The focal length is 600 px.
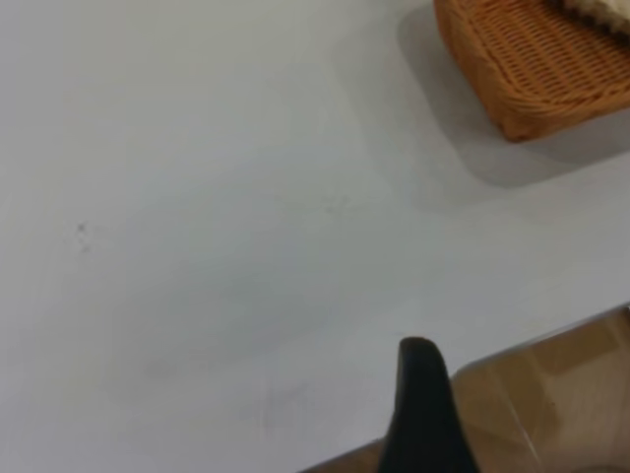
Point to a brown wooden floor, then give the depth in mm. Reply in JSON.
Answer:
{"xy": [551, 404], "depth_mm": 381}

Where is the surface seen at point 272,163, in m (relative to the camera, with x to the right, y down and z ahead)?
(-0.040, -0.064, 0.484)

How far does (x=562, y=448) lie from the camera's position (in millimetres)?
369

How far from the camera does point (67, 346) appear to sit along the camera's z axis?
0.42 m

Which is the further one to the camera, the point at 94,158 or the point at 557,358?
the point at 94,158

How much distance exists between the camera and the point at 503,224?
446 millimetres

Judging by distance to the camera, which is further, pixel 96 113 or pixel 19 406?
pixel 96 113

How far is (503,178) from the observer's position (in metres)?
0.47

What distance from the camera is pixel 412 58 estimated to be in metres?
0.53

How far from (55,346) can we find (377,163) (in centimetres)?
27.0

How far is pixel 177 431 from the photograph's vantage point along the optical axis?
1.260ft

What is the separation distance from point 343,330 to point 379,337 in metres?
0.03

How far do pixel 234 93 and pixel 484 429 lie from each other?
33.5 centimetres

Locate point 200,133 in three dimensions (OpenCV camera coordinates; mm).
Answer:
(-101, -91, 502)

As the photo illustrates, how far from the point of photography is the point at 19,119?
0.52 meters

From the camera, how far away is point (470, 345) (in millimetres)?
402

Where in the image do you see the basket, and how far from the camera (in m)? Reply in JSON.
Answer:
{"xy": [532, 59], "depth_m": 0.513}

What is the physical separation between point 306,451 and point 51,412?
0.550 ft
